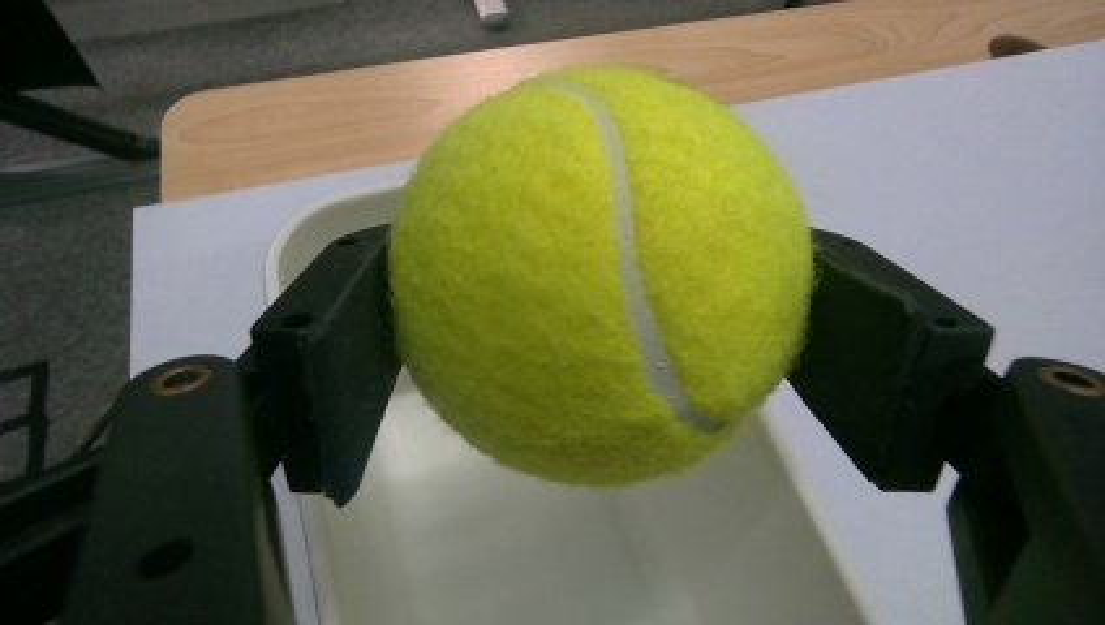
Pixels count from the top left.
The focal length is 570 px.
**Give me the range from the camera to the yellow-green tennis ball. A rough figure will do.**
Depth: 6cm.

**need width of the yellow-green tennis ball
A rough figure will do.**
About 5cm across.

